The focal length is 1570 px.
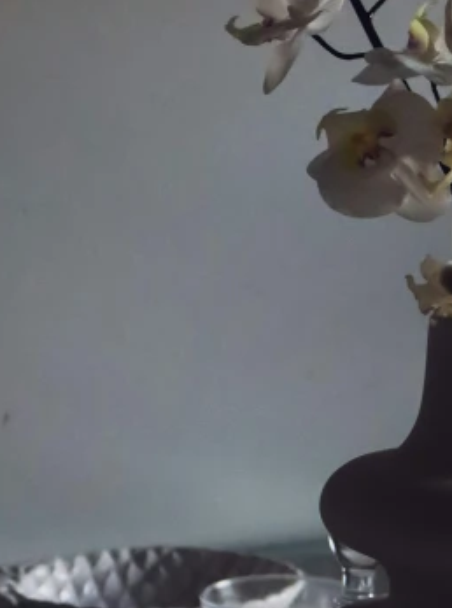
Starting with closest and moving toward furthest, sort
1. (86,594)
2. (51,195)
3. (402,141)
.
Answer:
(402,141) < (86,594) < (51,195)

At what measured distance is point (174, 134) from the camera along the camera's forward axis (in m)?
1.49

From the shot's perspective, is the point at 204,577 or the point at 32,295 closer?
the point at 204,577

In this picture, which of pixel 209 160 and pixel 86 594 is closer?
pixel 86 594

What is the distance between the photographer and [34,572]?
1.17 m

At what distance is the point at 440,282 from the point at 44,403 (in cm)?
87

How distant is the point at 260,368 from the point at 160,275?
0.14 m

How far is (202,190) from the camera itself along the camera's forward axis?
4.93 feet

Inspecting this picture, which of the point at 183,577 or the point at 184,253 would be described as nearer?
the point at 183,577

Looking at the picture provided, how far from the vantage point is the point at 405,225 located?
1.61 metres

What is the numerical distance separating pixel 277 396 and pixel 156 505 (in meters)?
0.16

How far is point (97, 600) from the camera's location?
1193 mm

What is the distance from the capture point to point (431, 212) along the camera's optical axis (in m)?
0.63

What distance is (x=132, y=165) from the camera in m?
1.47

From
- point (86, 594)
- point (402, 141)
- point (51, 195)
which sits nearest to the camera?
point (402, 141)

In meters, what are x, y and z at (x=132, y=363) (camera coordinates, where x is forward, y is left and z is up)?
(1.49, 0.09, -0.06)

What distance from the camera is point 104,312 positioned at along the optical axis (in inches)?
58.1

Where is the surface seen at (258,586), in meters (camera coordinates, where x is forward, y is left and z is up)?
(1.00, -0.02, -0.18)

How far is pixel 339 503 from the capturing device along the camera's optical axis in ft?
2.14

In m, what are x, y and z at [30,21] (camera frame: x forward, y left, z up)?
(1.42, 0.18, 0.25)

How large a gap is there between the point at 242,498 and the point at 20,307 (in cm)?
30

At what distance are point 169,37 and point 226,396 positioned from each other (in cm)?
35

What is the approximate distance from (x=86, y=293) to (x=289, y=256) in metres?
0.21
